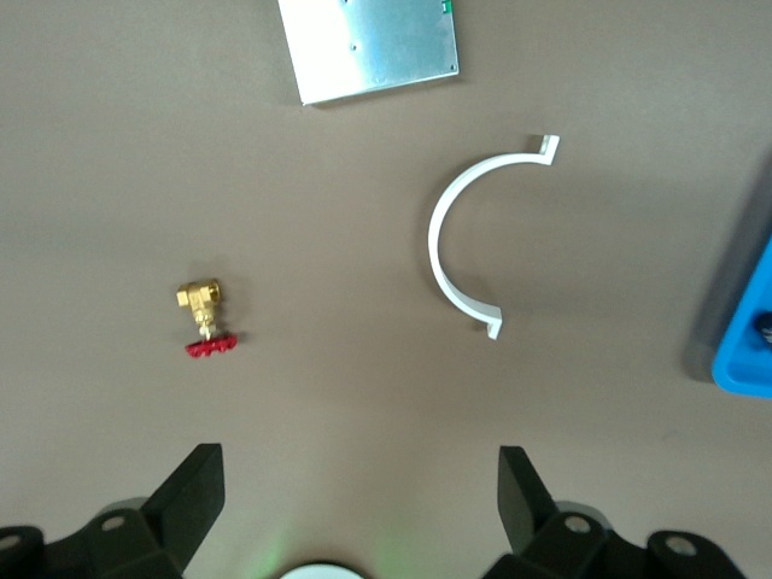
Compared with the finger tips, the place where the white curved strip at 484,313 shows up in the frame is higher.
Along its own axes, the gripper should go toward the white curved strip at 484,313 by 0.104 metres right and 0.017 metres up.
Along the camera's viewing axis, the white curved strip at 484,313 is 0.468 metres out.
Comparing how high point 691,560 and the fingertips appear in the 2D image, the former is lower.
